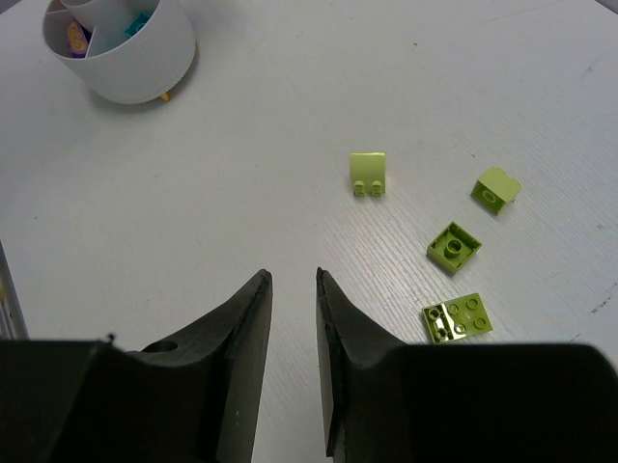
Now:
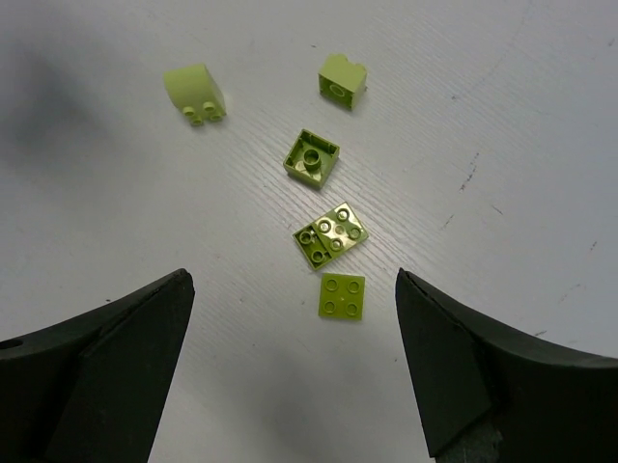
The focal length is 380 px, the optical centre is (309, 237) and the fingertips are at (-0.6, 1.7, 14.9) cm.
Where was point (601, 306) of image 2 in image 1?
out of view
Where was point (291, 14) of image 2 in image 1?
[459, 126]
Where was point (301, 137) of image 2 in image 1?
[449, 228]
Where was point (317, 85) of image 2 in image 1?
[471, 187]
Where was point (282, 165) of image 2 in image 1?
[425, 246]
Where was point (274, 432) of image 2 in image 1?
out of view
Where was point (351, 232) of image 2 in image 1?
[476, 322]
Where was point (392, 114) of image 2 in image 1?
[535, 228]
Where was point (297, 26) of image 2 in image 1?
[463, 136]
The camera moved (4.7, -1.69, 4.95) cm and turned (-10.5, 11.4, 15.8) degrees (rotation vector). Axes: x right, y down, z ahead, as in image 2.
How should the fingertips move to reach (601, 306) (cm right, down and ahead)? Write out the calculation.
Match in image 1: out of view, so can't triangulate
Depth: about 28.3 cm
Right of the camera: about 22.1 cm
Down from the camera: about 5.2 cm
Offset = (right, down, depth) - fingertips = (22.1, 5.2, 28.3) - (-0.6, 1.7, 14.9) = (22.7, 3.5, 13.4) cm
Between the fingers? no
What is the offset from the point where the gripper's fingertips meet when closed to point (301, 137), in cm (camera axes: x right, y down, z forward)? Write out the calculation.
Match in image 1: (449, 228)
Lens distortion: small
With the camera's turn undone = (449, 228) rotated by (10.5, -11.4, -15.8) degrees = (355, 133)
Parallax in x = 355 - 301 = 54 px
Pixels from centre = 355 - 309 = 46 px
Depth = (focal length * move right - pixels from centre * move ahead) / parallax = (380 * 4.7 - 46 * 4.95) / 54 = (1786 - 227.7) / 54 = 1558.3 / 54 = 28.9 cm
Right of the camera = (x - centre x) * depth / focal length = (301 - 309) * 28.9 / 380 = -0.6 cm
Down from the camera = (y - centre y) * depth / focal length = (137 - 237) * 28.9 / 380 = -7.6 cm
Offset = (right, down, depth) - fingertips = (-0.6, -7.6, 28.9) - (-0.6, 1.7, 14.9) = (0.0, -9.3, 14.0) cm
Between the fingers? no
